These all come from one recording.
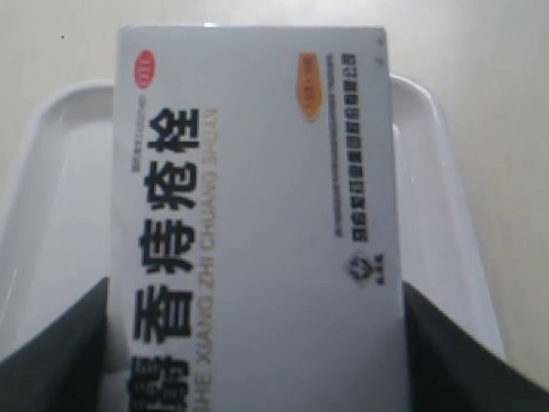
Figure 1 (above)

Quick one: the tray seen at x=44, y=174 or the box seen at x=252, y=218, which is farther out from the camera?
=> I think the tray.
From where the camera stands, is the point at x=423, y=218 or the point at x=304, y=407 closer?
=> The point at x=304, y=407 is in front.
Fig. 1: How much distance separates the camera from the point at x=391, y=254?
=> Roughly 9.9 centimeters.
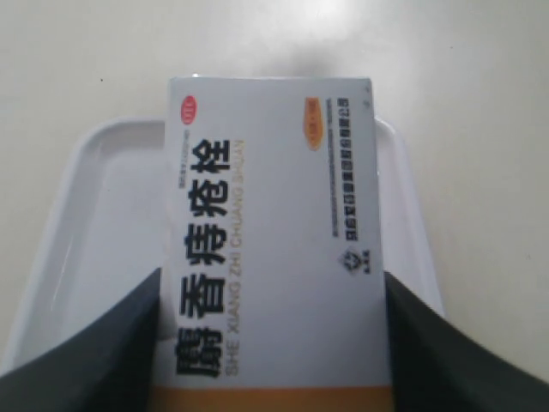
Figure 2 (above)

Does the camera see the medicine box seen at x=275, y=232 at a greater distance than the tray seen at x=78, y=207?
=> no
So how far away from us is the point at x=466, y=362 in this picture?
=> 7.2 centimeters.
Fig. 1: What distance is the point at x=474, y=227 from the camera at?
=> The depth is 23.3 centimeters.
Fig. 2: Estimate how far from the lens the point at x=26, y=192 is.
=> Looks like 25.1 centimeters.
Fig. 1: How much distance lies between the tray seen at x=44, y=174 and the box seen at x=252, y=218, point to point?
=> About 18.6 centimeters, straight-line.
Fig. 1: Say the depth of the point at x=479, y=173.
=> Its depth is about 24.7 centimeters.
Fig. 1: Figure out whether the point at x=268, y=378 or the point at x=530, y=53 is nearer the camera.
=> The point at x=268, y=378 is the nearer one.
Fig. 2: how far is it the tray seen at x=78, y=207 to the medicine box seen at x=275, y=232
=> About 17.8 centimeters apart.
